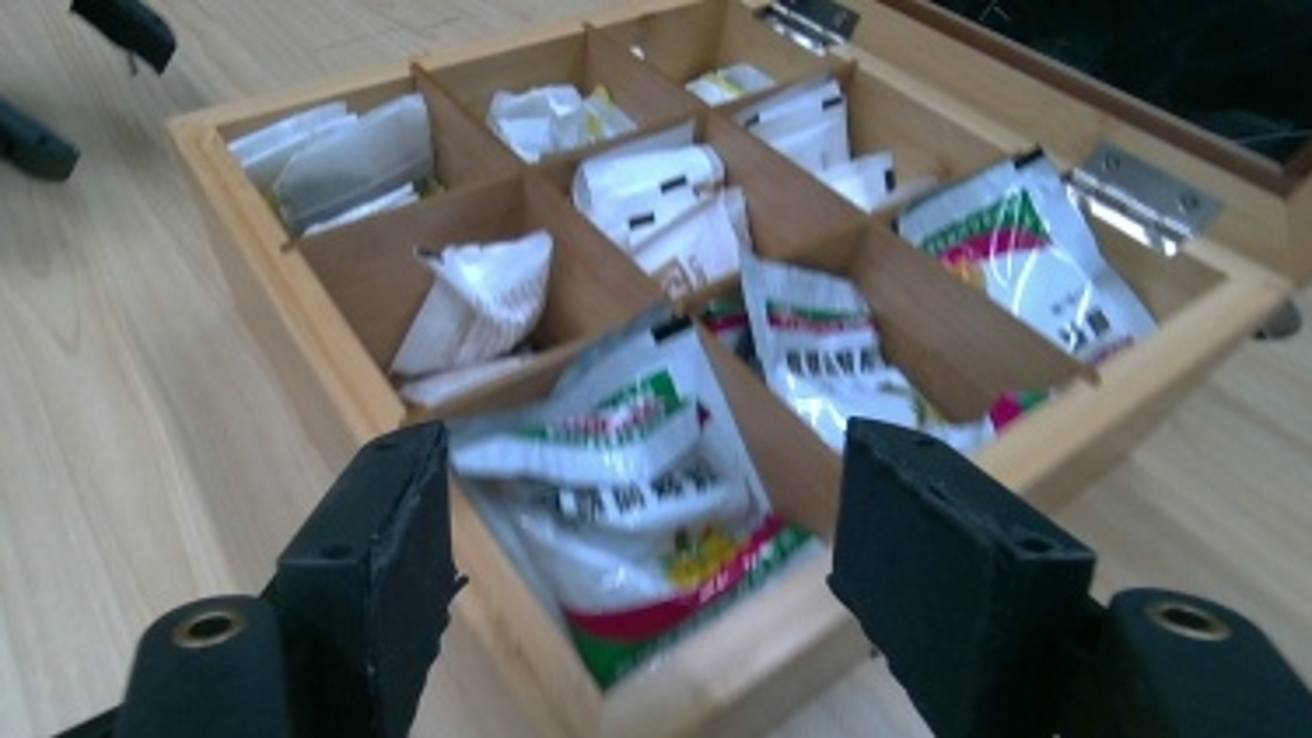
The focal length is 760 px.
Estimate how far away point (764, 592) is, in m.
0.137
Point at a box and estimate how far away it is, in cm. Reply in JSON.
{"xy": [645, 736], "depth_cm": 12.1}
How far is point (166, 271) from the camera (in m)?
0.298
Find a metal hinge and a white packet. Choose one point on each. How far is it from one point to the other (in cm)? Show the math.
Metal hinge: pixel (1128, 194), depth ≈ 22.5 cm
White packet: pixel (484, 299), depth ≈ 21.2 cm
Offset across the image ≈ 19.3 cm
Depth offset = 22.5 - 21.2 = 1.3 cm
Distance = √(offset across the image² + depth offset²) = √(19.3² + 1.3²) = 19.3 cm
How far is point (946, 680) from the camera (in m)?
0.077
